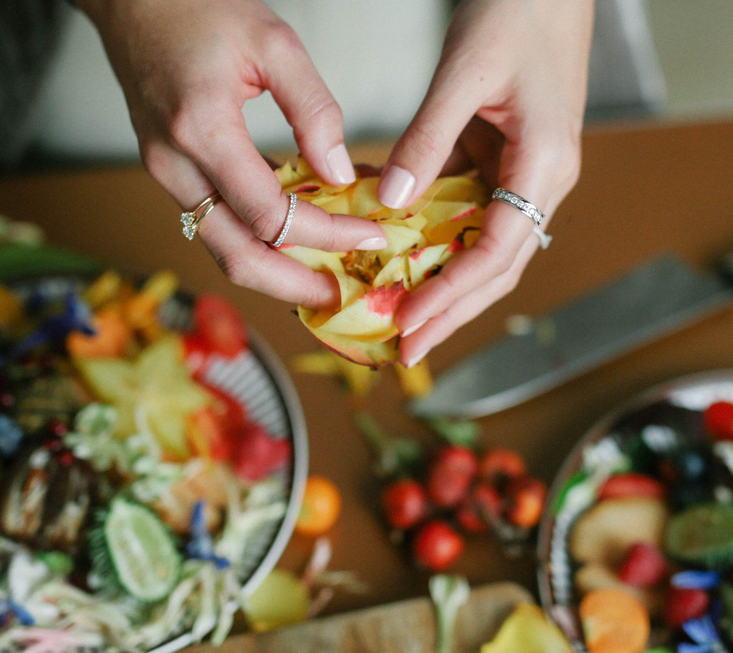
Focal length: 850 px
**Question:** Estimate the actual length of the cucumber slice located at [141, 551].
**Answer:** about 4.8cm

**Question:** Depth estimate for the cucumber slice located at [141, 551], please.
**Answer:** about 37.9cm

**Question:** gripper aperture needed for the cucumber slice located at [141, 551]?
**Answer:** about 2.8cm

